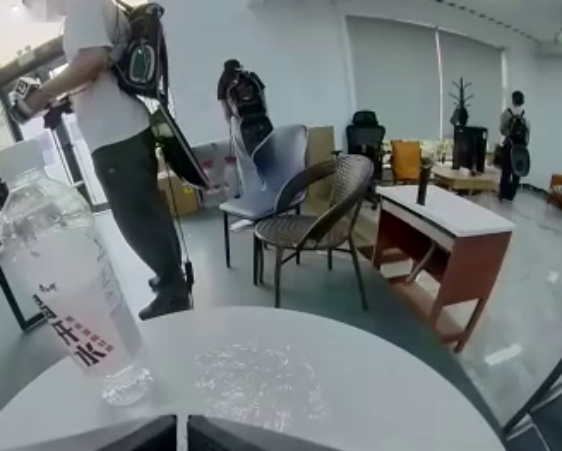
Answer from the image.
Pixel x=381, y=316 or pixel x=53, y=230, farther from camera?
pixel x=381, y=316

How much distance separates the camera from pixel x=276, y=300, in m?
1.20

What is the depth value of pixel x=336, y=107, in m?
3.86

